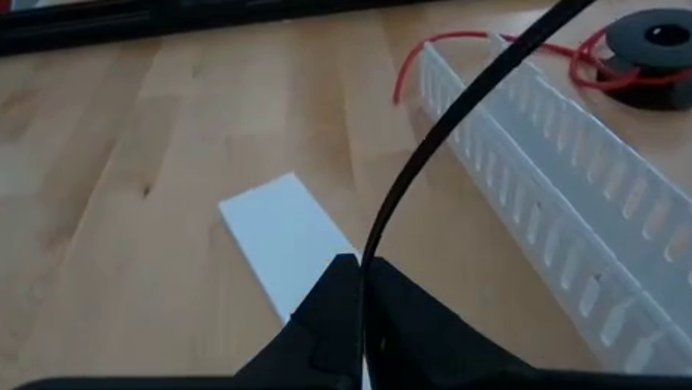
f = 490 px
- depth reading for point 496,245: 26 cm
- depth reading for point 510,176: 25 cm
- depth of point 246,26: 49 cm
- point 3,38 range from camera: 47 cm
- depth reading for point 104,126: 37 cm
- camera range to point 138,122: 37 cm
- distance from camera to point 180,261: 27 cm
